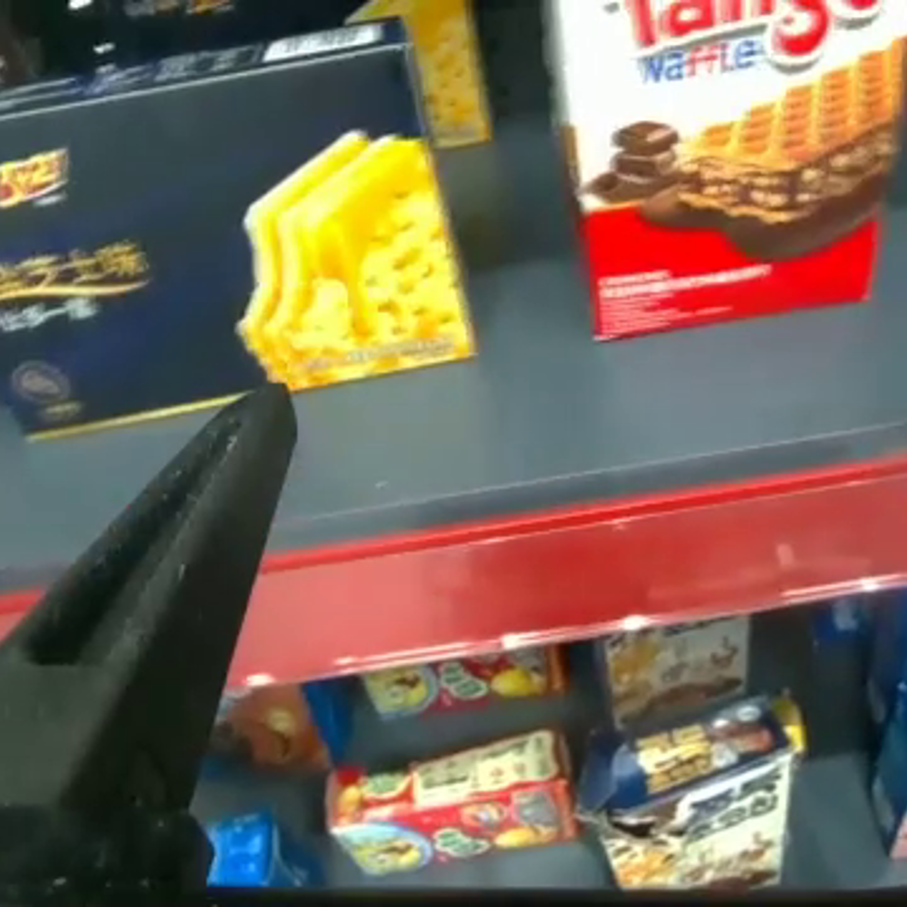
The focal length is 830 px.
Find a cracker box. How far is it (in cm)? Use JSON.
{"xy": [731, 96], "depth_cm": 23.3}
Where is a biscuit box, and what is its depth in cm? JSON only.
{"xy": [172, 253], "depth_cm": 24.8}
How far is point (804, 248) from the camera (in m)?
0.271
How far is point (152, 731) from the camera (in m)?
0.080
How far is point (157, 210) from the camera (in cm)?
23.9
